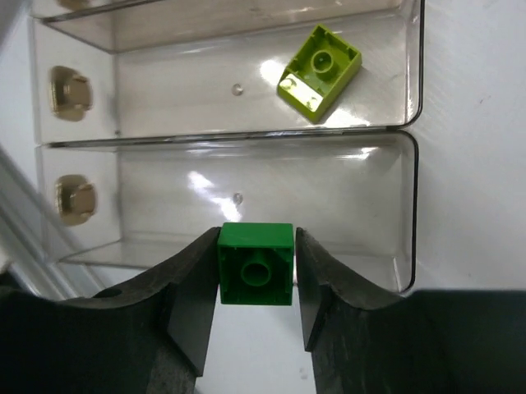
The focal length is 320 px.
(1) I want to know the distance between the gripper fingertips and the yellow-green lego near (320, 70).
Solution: 11.2 centimetres
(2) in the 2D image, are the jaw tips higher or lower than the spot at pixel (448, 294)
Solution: higher
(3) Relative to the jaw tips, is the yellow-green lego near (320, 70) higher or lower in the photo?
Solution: higher
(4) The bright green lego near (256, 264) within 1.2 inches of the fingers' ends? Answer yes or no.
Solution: yes
